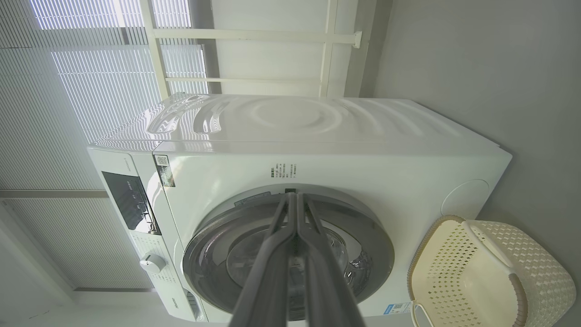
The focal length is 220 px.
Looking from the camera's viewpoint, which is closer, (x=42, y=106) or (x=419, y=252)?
(x=419, y=252)

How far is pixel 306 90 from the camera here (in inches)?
53.95

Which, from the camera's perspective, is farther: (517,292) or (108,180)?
(108,180)

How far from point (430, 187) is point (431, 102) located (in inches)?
16.21

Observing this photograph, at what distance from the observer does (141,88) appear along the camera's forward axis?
4.524ft

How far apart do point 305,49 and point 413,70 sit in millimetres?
669

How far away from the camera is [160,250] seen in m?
0.53

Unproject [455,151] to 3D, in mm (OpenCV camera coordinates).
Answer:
(333, -58, 435)

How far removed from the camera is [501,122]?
0.48m

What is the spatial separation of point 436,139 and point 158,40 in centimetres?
139.8

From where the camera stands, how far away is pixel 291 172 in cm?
42.0

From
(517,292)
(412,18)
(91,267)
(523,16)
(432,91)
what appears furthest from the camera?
(91,267)

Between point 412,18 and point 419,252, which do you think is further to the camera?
point 412,18

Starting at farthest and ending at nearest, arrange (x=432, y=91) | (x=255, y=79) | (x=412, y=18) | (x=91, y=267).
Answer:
1. (x=91, y=267)
2. (x=255, y=79)
3. (x=412, y=18)
4. (x=432, y=91)

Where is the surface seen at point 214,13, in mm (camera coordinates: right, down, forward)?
(-385, -887, 1165)

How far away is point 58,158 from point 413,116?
2230 mm

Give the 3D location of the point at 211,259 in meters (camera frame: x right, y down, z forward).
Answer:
(-0.168, 0.173, 0.492)

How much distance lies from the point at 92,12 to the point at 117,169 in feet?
4.59

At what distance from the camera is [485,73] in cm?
51.9

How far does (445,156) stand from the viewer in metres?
0.42

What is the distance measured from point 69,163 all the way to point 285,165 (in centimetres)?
198.5

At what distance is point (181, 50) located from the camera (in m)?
1.26

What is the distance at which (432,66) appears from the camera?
0.71 meters
